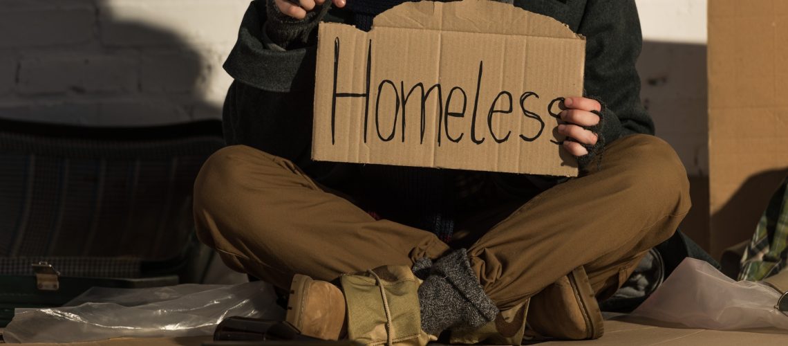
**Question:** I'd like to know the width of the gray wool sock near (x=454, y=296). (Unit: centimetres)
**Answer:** 9.7

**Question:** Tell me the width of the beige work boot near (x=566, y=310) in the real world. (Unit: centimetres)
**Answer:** 11.0

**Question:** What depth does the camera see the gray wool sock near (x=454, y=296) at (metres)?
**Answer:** 2.075

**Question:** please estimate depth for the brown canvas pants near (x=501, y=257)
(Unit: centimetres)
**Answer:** 211.4

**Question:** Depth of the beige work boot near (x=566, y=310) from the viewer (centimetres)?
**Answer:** 211.9

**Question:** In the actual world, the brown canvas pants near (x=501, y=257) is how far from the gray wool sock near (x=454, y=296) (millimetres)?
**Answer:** 100

